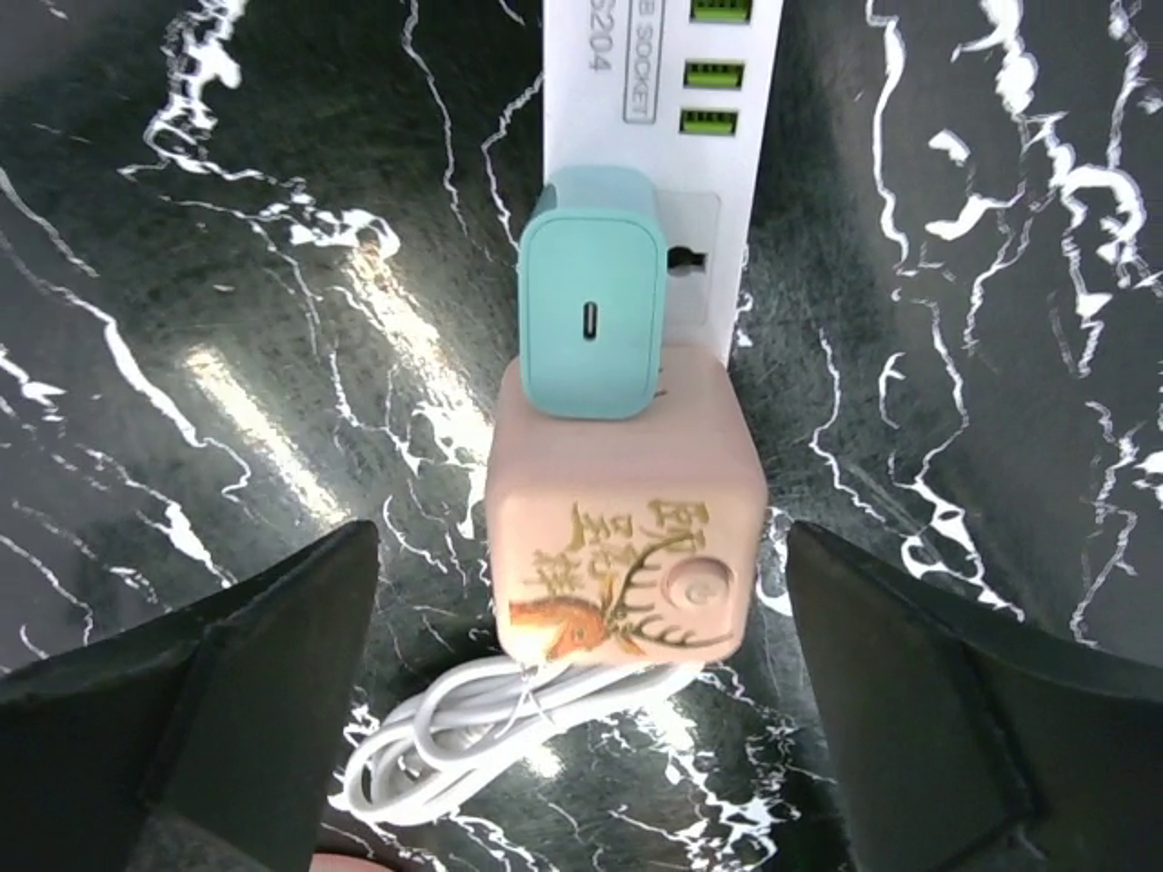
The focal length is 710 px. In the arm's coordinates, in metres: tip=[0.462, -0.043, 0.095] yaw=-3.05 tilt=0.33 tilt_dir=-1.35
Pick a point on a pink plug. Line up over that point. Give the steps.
Pink plug: at (624, 522)
Where the gripper would land: (580, 536)
Offset right in the image ≈ 0.009 m
Offset up in the image ≈ 0.008 m
Image right, in the arm's axes = (cos(yaw), sin(yaw)) = (cos(-3.05), sin(-3.05)) = (-0.996, -0.091)
Image up, in the arm's axes = (-sin(yaw), cos(yaw)) = (0.091, -0.996)
Move = offset right · image right + offset up · image up = 0.009 · (-0.996, -0.091) + 0.008 · (0.091, -0.996) = (-0.008, -0.009) m
New position = tip + move = (0.462, -0.043) + (-0.008, -0.009) = (0.454, -0.052) m
Distance to move = √((-0.008)² + (-0.009)²) = 0.012 m
Lined up before moving (within 0.02 m)? 0.012 < 0.02, so yes
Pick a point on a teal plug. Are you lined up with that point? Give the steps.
Teal plug: at (591, 264)
Where the gripper would land: (580, 536)
Offset right in the image ≈ 0.002 m
Offset up in the image ≈ 0.054 m
Image right, in the arm's axes = (cos(yaw), sin(yaw)) = (cos(-3.05), sin(-3.05)) = (-0.996, -0.091)
Image up, in the arm's axes = (-sin(yaw), cos(yaw)) = (0.091, -0.996)
Move = offset right · image right + offset up · image up = 0.002 · (-0.996, -0.091) + 0.054 · (0.091, -0.996) = (0.003, -0.054) m
New position = tip + move = (0.462, -0.043) + (0.003, -0.054) = (0.465, -0.097) m
Distance to move = √(0.003² + (-0.054)²) = 0.054 m
Lined up (within 0.02 m)? 0.054 ≥ 0.02, so no
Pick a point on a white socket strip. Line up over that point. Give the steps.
White socket strip: at (620, 95)
Where the gripper would land: (580, 536)
Offset right in the image ≈ 0.007 m
Offset up in the image ≈ 0.080 m
Image right, in the arm's axes = (cos(yaw), sin(yaw)) = (cos(-3.05), sin(-3.05)) = (-0.996, -0.091)
Image up, in the arm's axes = (-sin(yaw), cos(yaw)) = (0.091, -0.996)
Move = offset right · image right + offset up · image up = 0.007 · (-0.996, -0.091) + 0.080 · (0.091, -0.996) = (0.000, -0.080) m
New position = tip + move = (0.462, -0.043) + (0.000, -0.080) = (0.462, -0.123) m
Distance to move = √(0.000² + (-0.080)²) = 0.080 m
Lined up before moving (within 0.02 m)? 0.080 ≥ 0.02, so no
